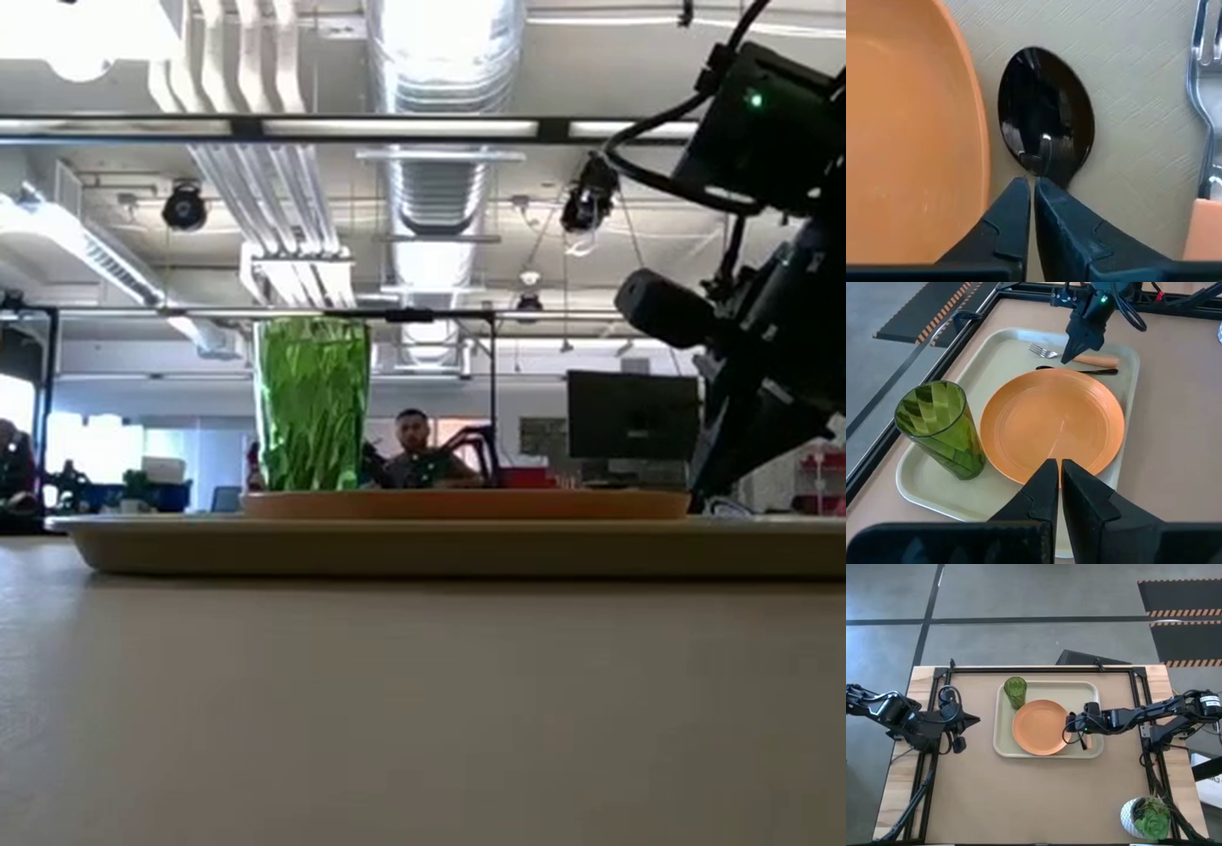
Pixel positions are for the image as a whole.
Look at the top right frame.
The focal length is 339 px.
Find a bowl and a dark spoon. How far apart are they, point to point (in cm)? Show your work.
Bowl: pixel (863, 130), depth ≈ 18.4 cm
Dark spoon: pixel (1044, 119), depth ≈ 14.5 cm
Gap across the image ≈ 9.5 cm
Depth gap = 18.4 − 14.5 = 3.9 cm
Total distance = √(gap across the image² + depth gap²) = √(9.5² + 3.9²) = 10.3 cm
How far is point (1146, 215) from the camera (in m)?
0.133
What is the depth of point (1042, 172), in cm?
14.4
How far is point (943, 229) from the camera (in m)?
0.158
